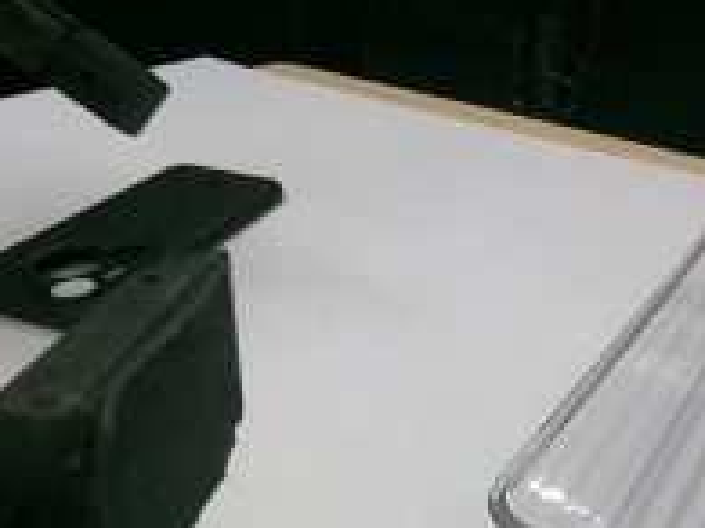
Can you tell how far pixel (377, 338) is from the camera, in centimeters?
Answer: roughly 33.3 centimeters
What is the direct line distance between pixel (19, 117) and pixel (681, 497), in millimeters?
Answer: roughly 527 millimeters
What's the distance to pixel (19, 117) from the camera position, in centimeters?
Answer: roughly 60.0 centimeters
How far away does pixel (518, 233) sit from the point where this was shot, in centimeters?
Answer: roughly 41.7 centimeters
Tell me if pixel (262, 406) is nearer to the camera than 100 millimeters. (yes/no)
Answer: no
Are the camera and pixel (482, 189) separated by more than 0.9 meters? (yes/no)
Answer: no
